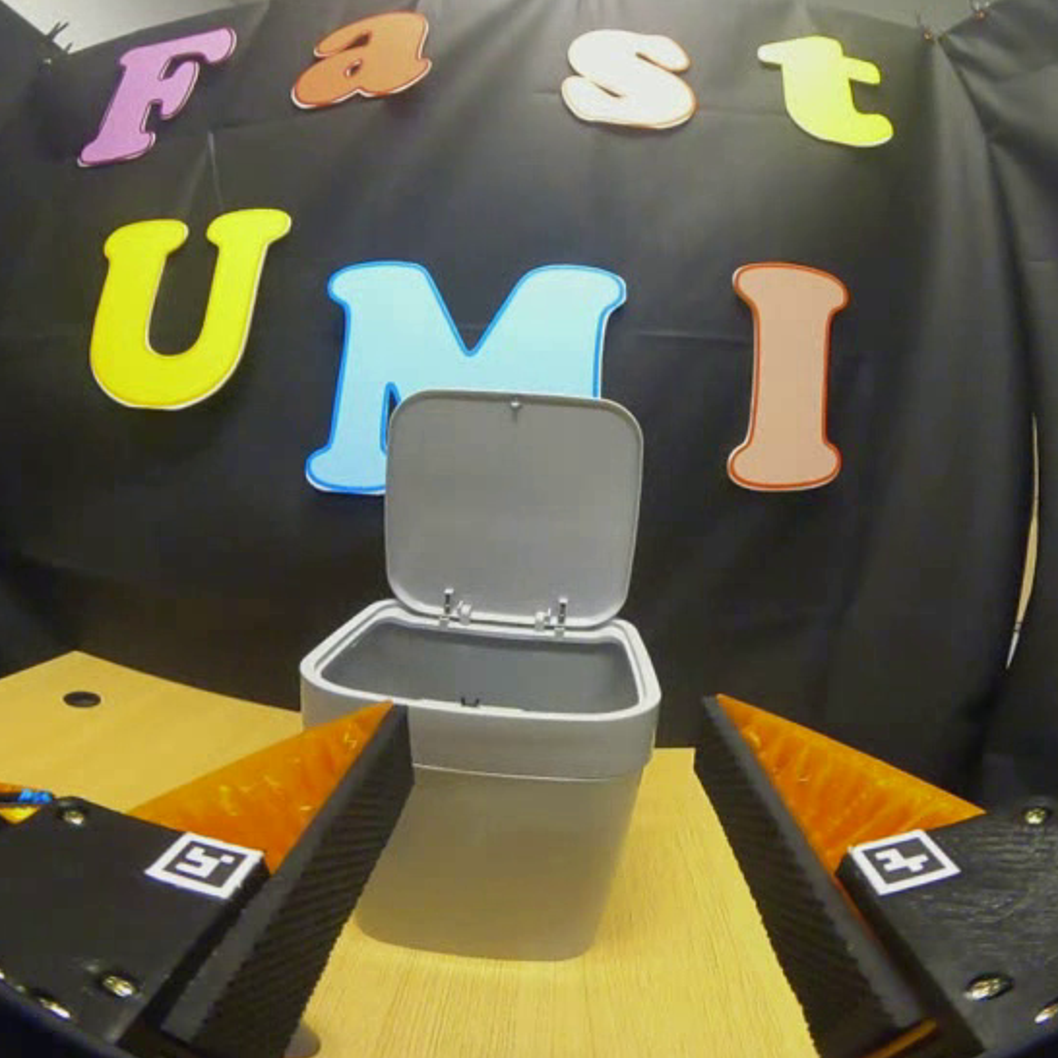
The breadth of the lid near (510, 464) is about 19.1 cm.
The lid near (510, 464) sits 45.6 cm from the camera.
